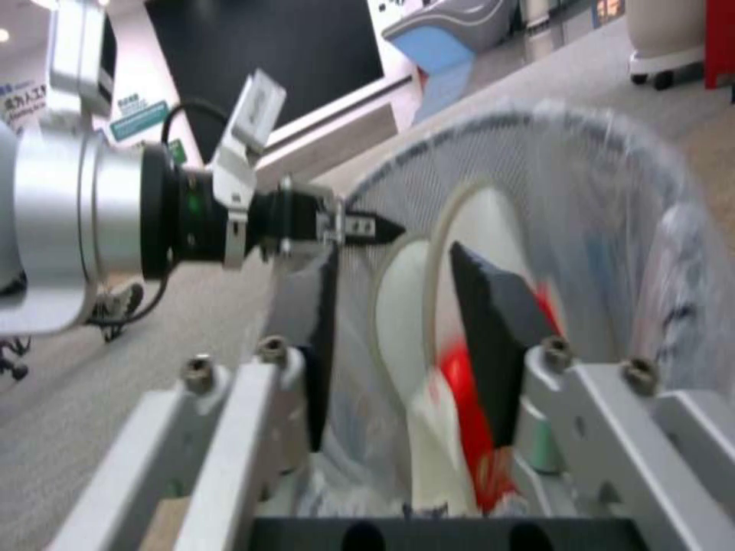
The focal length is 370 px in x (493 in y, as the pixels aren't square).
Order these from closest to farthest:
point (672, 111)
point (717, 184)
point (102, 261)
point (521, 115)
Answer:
point (102, 261) → point (521, 115) → point (717, 184) → point (672, 111)

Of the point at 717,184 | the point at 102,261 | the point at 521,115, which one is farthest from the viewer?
the point at 717,184

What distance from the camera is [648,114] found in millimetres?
1234

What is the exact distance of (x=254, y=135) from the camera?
0.764 feet

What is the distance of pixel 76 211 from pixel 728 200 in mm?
1020

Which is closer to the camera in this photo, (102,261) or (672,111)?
(102,261)

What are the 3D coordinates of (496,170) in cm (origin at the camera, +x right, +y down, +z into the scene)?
(9.4, -5.8, 26.8)

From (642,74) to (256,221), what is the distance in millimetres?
1841

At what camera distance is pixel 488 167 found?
267mm

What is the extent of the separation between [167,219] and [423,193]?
0.170 meters

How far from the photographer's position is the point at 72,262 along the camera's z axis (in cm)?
17.9

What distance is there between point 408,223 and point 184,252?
151mm

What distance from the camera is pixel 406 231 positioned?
0.278 metres

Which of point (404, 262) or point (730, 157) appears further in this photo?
point (730, 157)

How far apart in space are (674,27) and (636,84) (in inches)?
8.03

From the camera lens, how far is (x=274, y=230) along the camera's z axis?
227 mm

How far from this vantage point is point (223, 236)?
213mm

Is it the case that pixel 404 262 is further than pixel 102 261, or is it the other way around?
pixel 404 262

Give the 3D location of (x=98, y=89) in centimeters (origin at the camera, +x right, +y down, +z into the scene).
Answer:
(-14.0, -7.3, 19.2)

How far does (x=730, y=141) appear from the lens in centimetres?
89.0

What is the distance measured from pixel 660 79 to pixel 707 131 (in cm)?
51.8

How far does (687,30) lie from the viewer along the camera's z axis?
133.2cm

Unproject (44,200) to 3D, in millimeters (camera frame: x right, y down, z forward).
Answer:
(-148, -26, 169)
